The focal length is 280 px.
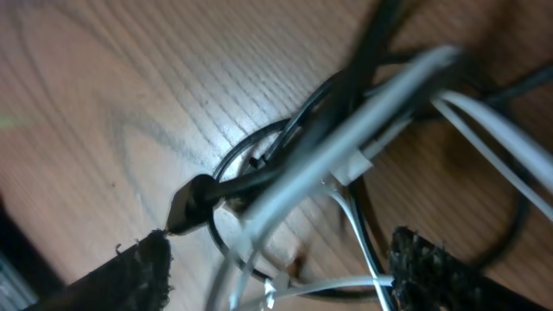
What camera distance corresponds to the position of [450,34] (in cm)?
11.4

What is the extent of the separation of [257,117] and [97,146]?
0.12 m

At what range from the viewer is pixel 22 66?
7.97 inches

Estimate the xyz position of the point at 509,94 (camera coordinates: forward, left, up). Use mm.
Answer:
(110, -93, 24)

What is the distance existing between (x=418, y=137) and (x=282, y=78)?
0.07 metres

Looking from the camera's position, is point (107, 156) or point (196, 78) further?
point (107, 156)

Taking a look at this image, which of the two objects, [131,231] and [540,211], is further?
[131,231]

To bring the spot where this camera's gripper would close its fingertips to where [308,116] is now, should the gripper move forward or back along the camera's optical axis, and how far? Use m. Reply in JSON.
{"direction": "forward", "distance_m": 0.044}

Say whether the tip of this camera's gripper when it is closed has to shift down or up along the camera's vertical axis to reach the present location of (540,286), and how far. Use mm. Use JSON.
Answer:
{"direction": "down", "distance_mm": 24}

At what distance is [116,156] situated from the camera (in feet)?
0.63

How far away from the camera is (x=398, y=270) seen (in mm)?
80

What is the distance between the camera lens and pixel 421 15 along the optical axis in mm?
116

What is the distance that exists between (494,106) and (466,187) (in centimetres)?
3.6

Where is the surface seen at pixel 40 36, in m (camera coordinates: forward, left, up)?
(0.190, 0.160, 0.080)

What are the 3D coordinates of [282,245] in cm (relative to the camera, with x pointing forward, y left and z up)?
(16.3, -0.5, -5.3)

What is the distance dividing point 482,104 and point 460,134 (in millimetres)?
15

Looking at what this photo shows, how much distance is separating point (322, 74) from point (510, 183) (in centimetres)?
9.4

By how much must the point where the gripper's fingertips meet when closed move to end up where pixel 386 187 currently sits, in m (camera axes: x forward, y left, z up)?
(0.041, -0.055, 0.018)

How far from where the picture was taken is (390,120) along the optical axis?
126mm

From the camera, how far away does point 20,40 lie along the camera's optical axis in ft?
0.65

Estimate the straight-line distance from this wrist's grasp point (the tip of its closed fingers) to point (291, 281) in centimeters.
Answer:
8.2

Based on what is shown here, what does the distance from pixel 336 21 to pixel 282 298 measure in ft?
0.51

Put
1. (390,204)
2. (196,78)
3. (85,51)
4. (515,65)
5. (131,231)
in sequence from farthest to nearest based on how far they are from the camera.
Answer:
(131,231) > (85,51) > (196,78) > (390,204) > (515,65)

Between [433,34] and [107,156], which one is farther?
[107,156]

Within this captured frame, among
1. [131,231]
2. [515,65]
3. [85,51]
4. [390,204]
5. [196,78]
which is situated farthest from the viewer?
[131,231]

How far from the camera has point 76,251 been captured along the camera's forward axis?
23.0cm

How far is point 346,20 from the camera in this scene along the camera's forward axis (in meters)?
0.13
